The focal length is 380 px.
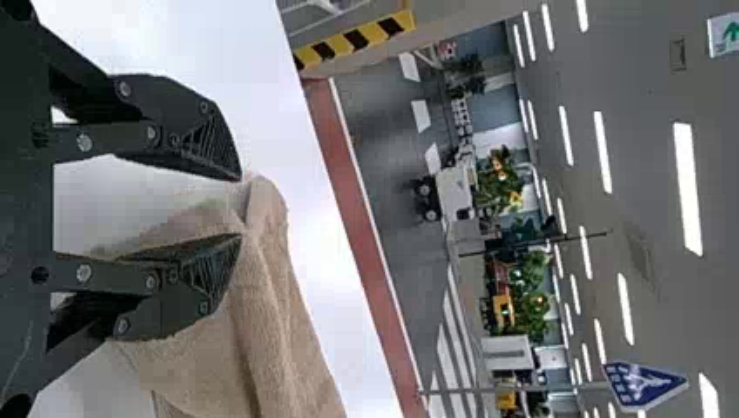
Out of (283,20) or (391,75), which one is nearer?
(283,20)

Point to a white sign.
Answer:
(725, 33)

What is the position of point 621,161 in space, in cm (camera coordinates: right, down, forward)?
(340.9, -62.9, 507.2)

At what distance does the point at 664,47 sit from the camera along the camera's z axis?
11.022 feet

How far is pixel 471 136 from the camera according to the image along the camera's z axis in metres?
14.837

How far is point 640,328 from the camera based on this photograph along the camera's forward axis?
18.774ft

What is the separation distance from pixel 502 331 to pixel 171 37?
9791 millimetres

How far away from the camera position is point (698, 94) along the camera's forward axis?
302.0cm

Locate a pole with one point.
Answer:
(527,389)

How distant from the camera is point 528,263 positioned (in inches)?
525.90

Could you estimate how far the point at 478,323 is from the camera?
8385 mm

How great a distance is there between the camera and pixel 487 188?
29.689ft

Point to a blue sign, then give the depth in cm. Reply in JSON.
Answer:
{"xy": [644, 385], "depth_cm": 273.7}

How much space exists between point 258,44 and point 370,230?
2.716 m

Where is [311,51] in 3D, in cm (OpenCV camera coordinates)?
(-31.3, -83.6, 201.3)

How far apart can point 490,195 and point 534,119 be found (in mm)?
4450

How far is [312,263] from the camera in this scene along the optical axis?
424mm

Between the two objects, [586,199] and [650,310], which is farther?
[586,199]

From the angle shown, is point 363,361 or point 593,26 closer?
point 363,361

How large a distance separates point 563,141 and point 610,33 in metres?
4.149
